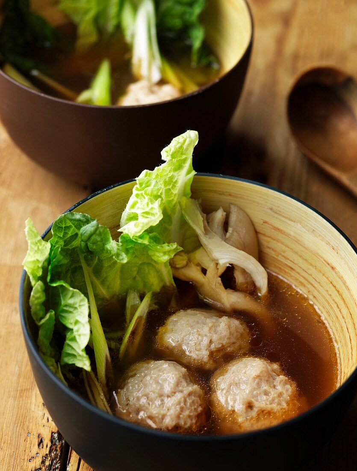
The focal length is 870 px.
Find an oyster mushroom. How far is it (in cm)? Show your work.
Location: (242, 242)
Edge pixels: (237, 206), (246, 290)
Apparent span = √((246 − 237)² + (290 − 206)²) = 84 px
Real span ≈ 3.8 cm
Depth = focal length × real span / apparent span = 870 × 3.8 / 84 = 39.4 cm
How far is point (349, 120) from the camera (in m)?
0.513
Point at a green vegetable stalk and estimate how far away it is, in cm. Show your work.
Location: (97, 332)
Edge pixels: (80, 251), (104, 390)
Apparent span = √((104 − 80)² + (390 − 251)²) = 141 px
Real span ≈ 5.7 cm
Depth = focal length × real span / apparent span = 870 × 5.7 / 141 = 35.2 cm
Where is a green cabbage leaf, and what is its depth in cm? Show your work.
Location: (164, 196)
Edge pixels: (154, 232), (184, 132)
Apparent span = √((184 − 154)² + (232 − 132)²) = 104 px
Real span ≈ 4.5 cm
Depth = focal length × real span / apparent span = 870 × 4.5 / 104 = 37.6 cm
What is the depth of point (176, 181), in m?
0.373
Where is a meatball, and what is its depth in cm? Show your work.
Location: (202, 338)
Edge pixels: (156, 338), (248, 337)
Apparent span = √((248 − 156)² + (338 − 337)²) = 92 px
Real span ≈ 3.8 cm
Depth = focal length × real span / apparent span = 870 × 3.8 / 92 = 35.9 cm
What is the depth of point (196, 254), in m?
0.390
